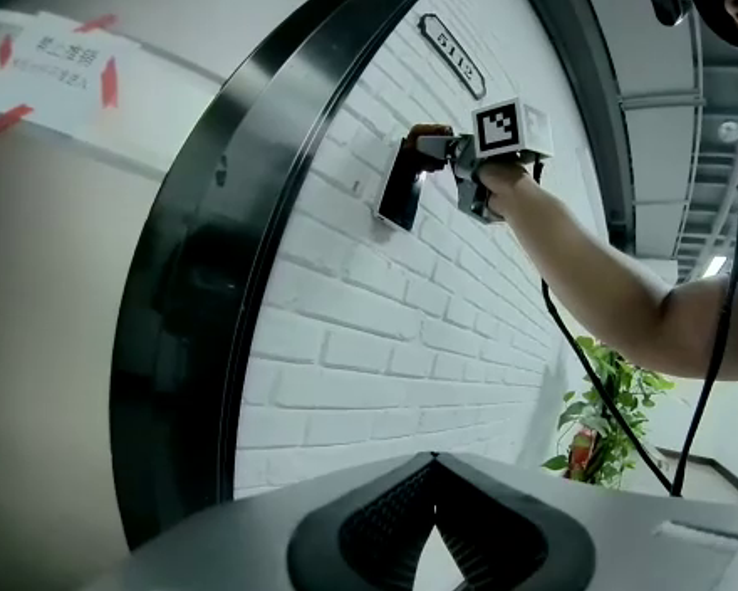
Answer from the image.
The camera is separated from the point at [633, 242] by 233.1 centimeters.
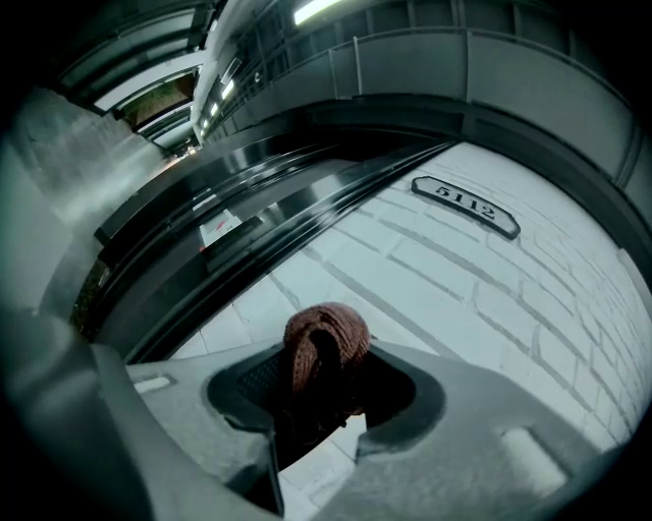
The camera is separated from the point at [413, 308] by 15.5 centimeters.
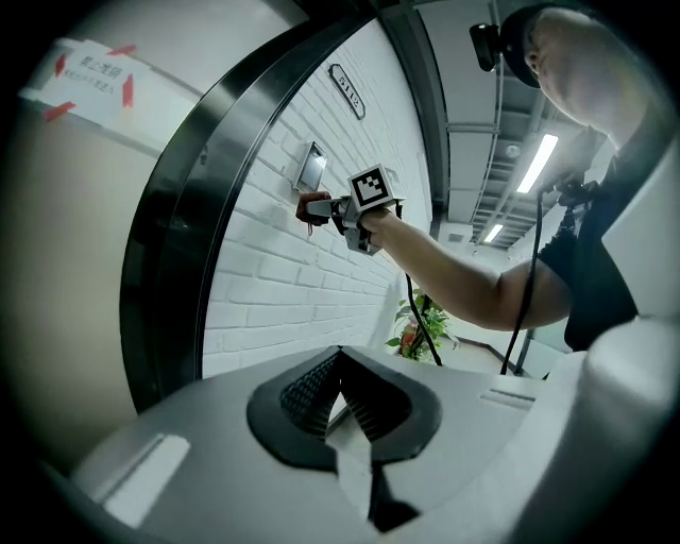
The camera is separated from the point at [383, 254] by 103.2 centimeters.
